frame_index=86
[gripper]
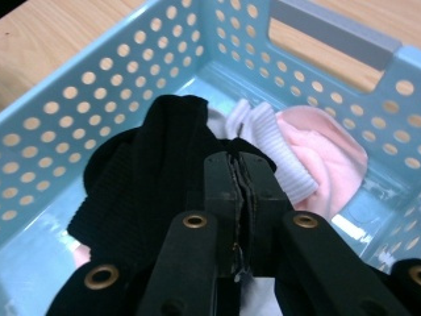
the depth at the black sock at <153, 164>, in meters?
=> 0.185 metres.
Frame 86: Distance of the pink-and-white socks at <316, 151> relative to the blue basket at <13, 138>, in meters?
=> 0.192 metres.
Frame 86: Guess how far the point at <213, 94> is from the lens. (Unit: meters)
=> 0.248 metres.
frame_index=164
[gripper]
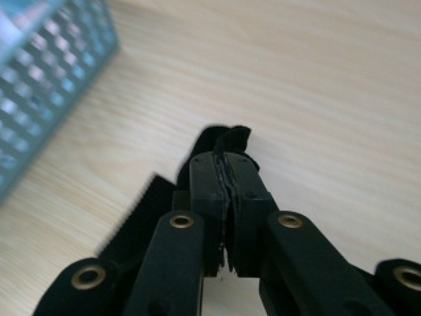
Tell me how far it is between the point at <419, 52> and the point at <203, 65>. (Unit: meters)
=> 0.194 metres.
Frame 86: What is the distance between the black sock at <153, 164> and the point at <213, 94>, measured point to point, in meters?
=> 0.095 metres.
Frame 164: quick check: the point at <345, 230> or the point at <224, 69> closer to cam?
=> The point at <345, 230>.
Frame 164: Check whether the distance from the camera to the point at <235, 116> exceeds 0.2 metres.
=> Yes.
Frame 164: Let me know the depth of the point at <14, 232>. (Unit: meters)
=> 0.199 metres.
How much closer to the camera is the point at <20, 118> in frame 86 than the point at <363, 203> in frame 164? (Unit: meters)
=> 0.044 metres.
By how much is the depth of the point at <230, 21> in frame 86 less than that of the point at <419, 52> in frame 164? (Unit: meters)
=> 0.055 metres.
